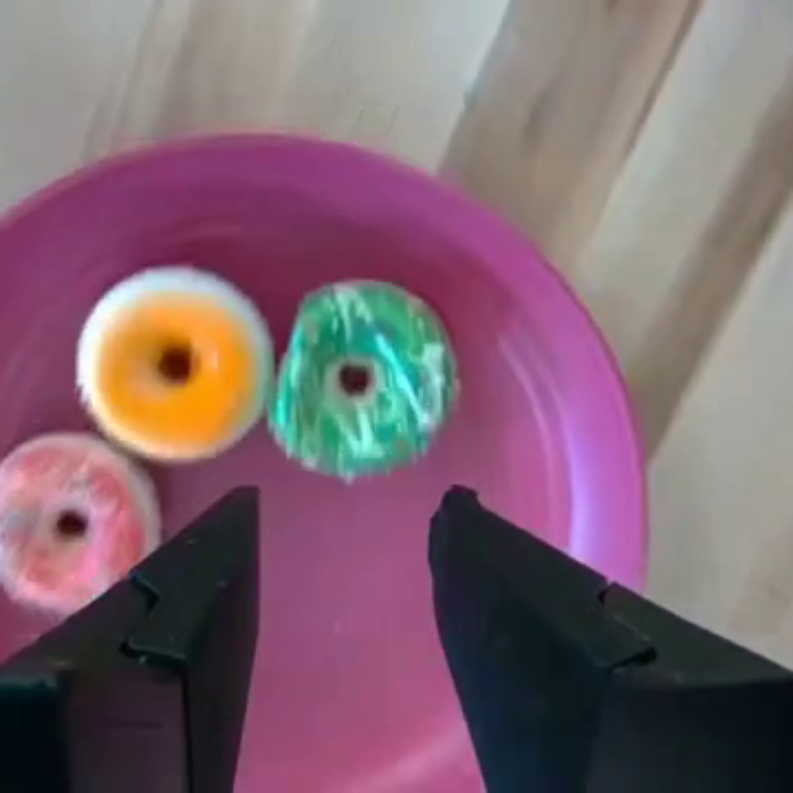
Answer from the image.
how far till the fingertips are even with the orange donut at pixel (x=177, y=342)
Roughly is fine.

8cm

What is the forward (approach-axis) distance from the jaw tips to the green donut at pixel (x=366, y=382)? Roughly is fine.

8cm

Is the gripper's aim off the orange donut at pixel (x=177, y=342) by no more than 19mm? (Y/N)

N

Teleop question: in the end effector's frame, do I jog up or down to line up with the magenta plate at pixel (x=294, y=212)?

up

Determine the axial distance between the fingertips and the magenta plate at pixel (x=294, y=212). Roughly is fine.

9cm

